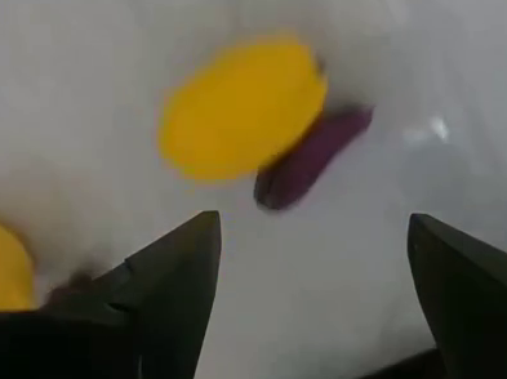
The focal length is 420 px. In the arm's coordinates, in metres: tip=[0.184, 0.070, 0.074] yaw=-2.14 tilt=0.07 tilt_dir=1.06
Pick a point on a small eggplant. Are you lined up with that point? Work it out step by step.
Small eggplant: at (311, 156)
Going straight down, the gripper lands at: (316, 150)
Error right in the image ≈ -0.001 m
Error up in the image ≈ -0.002 m
Image right, in the arm's axes = (cos(yaw), sin(yaw)) = (cos(-2.14), sin(-2.14)) = (-0.539, -0.842)
Image up, in the arm's axes = (-sin(yaw), cos(yaw)) = (0.842, -0.539)
Move = error right × image right + error up × image up = -0.001 × (-0.539, -0.842) + (-0.002) × (0.842, -0.539) = (-0.001, 0.002) m
Goal = tip + move = (0.184, 0.070) + (-0.001, 0.002) = (0.183, 0.072) m
Distance to move = √((-0.001)² + 0.002²) = 0.002 m
Lined up (within 0.02 m)? 0.002 < 0.02, so yes
